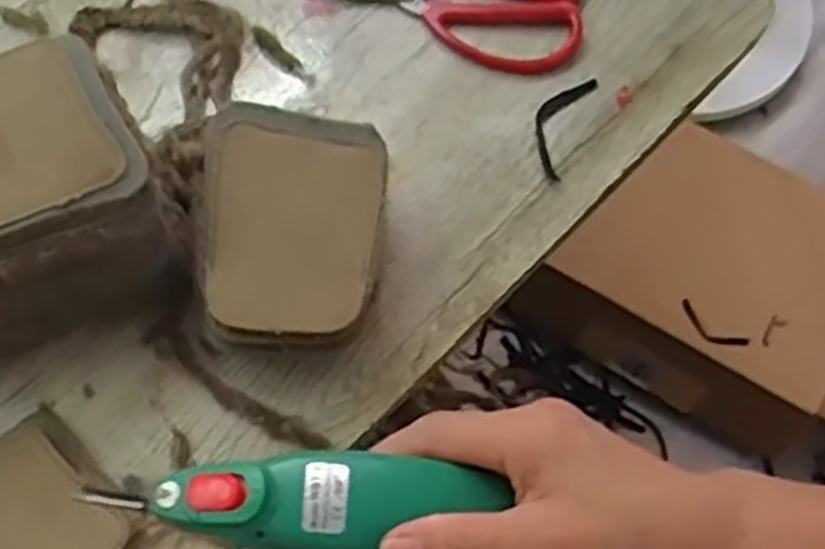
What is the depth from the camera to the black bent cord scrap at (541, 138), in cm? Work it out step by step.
Edges: (593, 77), (551, 183)
Real size across the line of sight ~ 6.7 cm
Size in the image = sqrt((593 - 551)**2 + (183 - 77)**2) = 114 px
Focal length ~ 950 px
Depth = focal length * real size / size in the image = 950 * 6.7 / 114 = 55.8 cm
